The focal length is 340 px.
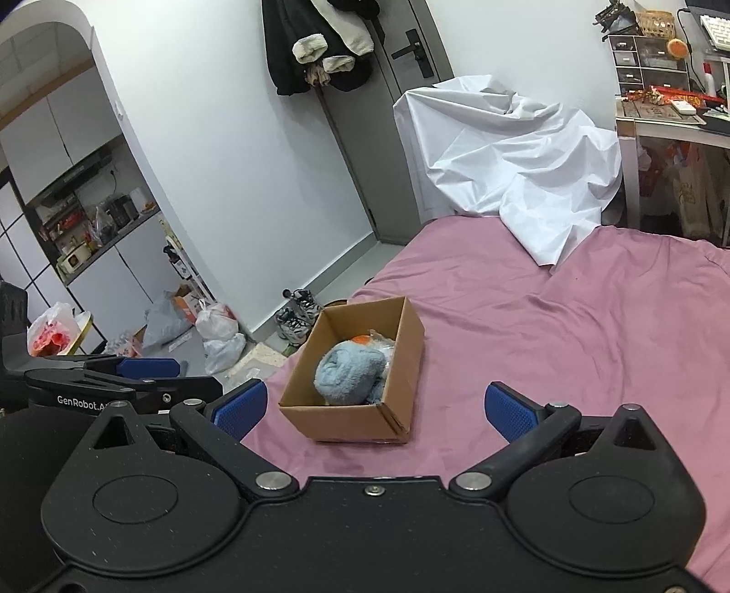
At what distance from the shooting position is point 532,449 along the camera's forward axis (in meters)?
0.07

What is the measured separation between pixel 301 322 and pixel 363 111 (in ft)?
3.36

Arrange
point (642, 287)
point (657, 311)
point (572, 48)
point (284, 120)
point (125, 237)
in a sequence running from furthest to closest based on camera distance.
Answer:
point (125, 237) → point (284, 120) → point (572, 48) → point (642, 287) → point (657, 311)

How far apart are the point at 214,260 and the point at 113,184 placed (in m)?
1.85

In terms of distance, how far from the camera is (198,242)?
1310mm

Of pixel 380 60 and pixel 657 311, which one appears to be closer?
pixel 657 311

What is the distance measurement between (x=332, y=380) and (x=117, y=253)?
7.839ft

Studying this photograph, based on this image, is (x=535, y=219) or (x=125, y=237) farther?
(x=125, y=237)

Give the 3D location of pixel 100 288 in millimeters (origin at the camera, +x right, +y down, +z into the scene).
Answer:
(-1980, -92, 1886)

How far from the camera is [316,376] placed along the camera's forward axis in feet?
1.53

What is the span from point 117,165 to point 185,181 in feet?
5.74

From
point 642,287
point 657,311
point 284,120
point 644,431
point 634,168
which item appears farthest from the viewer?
point 284,120

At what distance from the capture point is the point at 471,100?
837mm

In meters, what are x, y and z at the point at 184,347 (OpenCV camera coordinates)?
(-1.123, 0.274, 1.792)

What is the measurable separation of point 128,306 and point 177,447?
2.67 metres

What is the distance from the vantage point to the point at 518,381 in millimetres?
416

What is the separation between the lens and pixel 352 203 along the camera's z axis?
1.84 metres

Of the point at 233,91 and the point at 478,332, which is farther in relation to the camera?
the point at 233,91

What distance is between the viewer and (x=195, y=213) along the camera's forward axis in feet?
4.16

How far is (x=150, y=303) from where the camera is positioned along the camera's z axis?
219.0 centimetres

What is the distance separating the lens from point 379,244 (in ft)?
6.48

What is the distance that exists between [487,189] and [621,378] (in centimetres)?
61.7

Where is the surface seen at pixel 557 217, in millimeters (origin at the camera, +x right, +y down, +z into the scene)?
(419, -193, 682)
